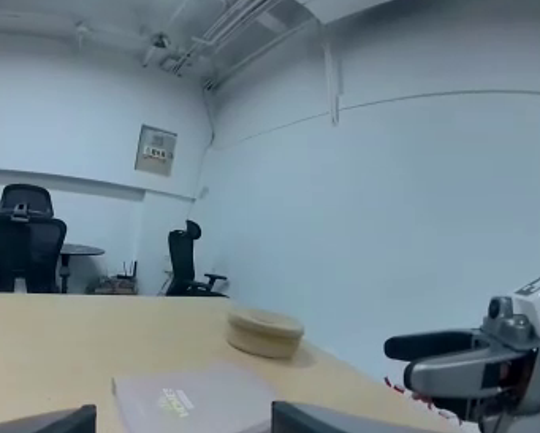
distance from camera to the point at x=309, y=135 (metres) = 2.08
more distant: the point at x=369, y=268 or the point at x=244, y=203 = point at x=244, y=203
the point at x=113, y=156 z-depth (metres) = 2.33
